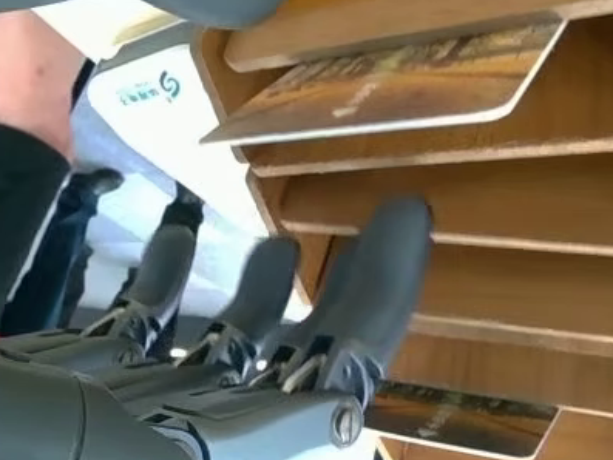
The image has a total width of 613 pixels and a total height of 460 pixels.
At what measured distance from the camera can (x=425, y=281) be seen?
18.2cm

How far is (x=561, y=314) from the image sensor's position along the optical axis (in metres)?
0.16

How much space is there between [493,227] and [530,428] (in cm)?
5.5

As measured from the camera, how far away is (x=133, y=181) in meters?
2.41

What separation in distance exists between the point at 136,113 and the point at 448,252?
147 millimetres

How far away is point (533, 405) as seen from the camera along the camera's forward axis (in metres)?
0.18

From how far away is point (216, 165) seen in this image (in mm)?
289

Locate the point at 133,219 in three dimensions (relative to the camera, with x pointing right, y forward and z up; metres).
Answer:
(-0.722, 2.753, 0.041)

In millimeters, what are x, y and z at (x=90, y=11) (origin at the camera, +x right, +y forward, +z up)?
(-87, 265, 88)

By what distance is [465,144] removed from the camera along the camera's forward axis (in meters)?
0.14

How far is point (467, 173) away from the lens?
0.549 feet

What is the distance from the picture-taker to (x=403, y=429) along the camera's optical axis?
7.04 inches

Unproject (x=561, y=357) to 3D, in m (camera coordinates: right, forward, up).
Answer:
(0.070, 0.184, -0.035)

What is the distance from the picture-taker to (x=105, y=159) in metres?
2.32

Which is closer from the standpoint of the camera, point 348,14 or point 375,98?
point 375,98

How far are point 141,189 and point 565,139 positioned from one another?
2425 mm

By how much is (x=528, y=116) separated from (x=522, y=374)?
0.08 metres

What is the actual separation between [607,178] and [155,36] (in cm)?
17.7

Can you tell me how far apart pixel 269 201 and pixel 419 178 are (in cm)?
4.0
